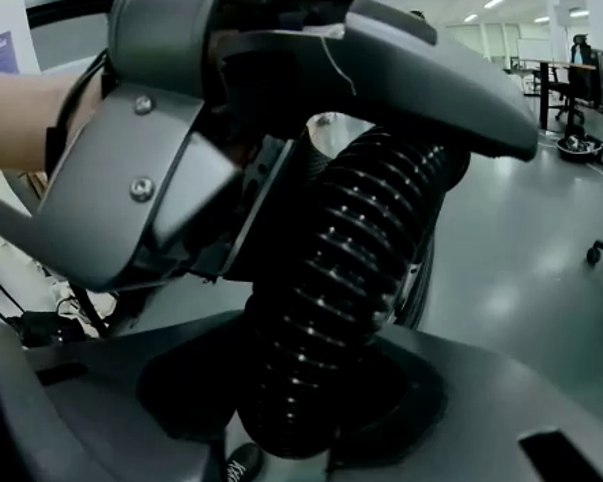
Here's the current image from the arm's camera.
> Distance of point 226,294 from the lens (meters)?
1.094 meters
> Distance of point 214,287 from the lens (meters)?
1.173 meters
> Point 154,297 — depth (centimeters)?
123.3 centimeters
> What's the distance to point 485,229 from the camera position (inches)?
33.1 inches
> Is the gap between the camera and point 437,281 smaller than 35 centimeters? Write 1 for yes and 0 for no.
0
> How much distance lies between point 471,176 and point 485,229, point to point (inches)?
23.1 inches
